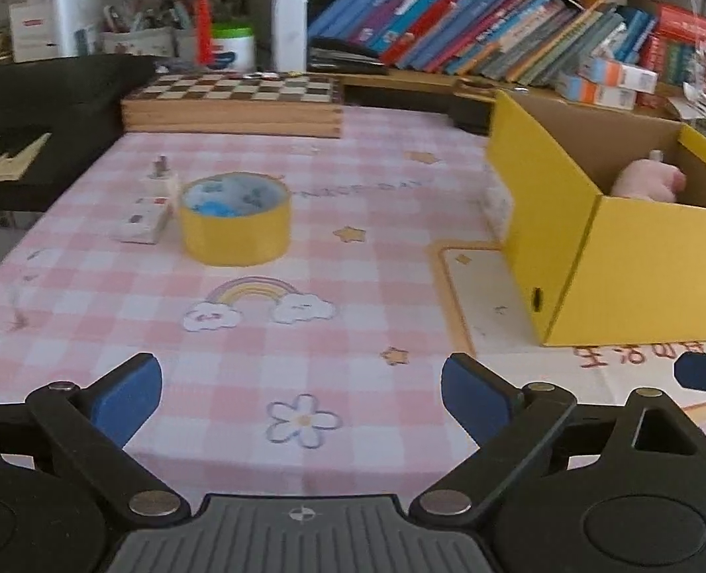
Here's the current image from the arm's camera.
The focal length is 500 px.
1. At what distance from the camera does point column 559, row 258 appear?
Roughly 30.7 centimetres
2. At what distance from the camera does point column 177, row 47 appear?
Roughly 80.9 centimetres
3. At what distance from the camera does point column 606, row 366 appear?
Roughly 31.6 centimetres
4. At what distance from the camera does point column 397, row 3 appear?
Roughly 69.8 centimetres
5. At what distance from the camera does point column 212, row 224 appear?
Roughly 35.6 centimetres
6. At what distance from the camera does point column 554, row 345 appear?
Roughly 32.9 centimetres
